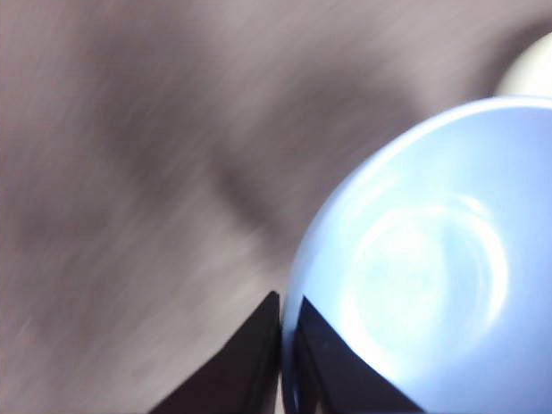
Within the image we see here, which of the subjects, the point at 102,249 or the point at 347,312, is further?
the point at 102,249

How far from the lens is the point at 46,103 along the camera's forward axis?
22.2 centimetres

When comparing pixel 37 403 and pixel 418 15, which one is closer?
pixel 37 403

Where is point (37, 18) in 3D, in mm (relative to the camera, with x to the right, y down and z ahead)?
(-130, -103, 224)

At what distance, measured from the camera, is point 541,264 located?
0.499ft

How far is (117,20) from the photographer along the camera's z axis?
0.759ft

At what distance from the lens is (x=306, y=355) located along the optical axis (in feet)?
0.28

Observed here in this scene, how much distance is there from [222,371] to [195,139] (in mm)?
173

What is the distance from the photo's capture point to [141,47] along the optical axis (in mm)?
233

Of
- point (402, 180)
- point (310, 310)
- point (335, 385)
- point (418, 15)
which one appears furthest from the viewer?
point (418, 15)

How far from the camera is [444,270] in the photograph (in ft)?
0.51

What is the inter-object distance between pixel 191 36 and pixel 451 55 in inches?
6.58

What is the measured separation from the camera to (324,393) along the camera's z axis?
2.82 inches

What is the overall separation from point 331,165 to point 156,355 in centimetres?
14.6

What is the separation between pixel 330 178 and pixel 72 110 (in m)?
0.15

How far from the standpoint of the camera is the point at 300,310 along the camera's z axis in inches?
4.13

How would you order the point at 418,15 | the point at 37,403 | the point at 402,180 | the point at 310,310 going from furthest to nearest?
the point at 418,15
the point at 37,403
the point at 402,180
the point at 310,310

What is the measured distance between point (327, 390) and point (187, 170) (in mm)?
178

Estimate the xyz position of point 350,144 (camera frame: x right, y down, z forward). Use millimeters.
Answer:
(46, -39, 249)

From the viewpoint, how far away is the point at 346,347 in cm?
8.7

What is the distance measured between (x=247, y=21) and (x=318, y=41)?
0.04 meters

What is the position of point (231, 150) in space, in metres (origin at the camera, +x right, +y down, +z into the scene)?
(-0.026, -0.033, 0.236)

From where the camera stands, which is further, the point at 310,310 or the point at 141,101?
the point at 141,101
